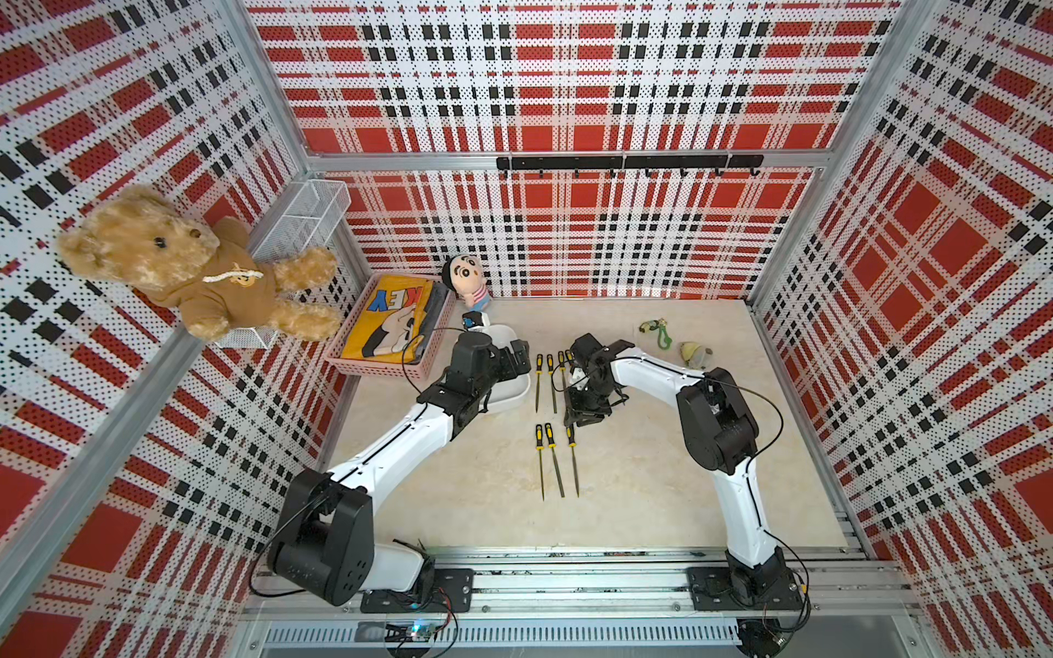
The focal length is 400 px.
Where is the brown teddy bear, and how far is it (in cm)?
(219, 285), 56.0 cm
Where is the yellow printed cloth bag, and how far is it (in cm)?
(391, 321), 109.1 cm
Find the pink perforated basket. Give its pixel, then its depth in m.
(385, 324), 1.086 m
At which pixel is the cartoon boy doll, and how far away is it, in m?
(462, 273), 1.104 m
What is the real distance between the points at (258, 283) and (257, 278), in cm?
0.8
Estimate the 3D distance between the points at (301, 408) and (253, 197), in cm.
45.4
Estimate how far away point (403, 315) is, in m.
1.091
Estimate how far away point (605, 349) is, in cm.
77.8
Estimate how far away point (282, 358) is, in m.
0.850
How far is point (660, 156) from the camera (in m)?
0.910
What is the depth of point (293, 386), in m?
0.886
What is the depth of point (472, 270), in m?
1.128
